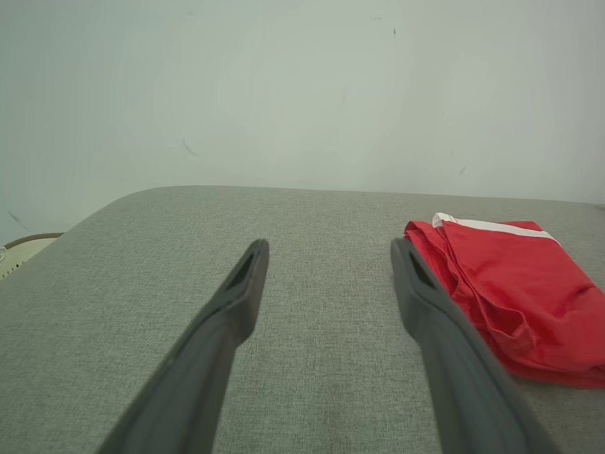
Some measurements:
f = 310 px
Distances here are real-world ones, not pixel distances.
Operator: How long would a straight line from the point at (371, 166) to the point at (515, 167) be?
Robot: Roughly 29.0 centimeters.
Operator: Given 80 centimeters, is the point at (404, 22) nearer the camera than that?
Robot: Yes
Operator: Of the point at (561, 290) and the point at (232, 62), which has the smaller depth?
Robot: The point at (561, 290), it seems.
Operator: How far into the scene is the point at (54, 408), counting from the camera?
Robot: 18.4 centimeters.
